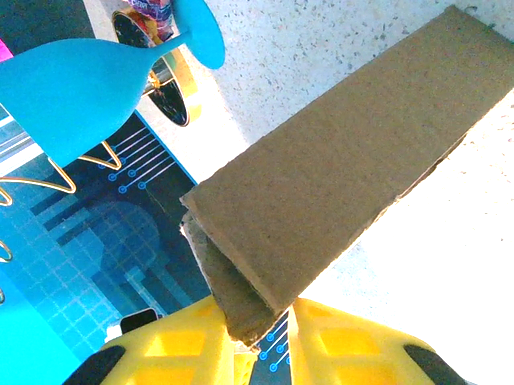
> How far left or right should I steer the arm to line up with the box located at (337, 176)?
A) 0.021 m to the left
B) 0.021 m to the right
B)
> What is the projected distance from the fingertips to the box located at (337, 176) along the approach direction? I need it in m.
0.012 m.
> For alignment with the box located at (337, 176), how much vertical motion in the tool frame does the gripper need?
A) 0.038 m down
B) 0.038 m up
B)
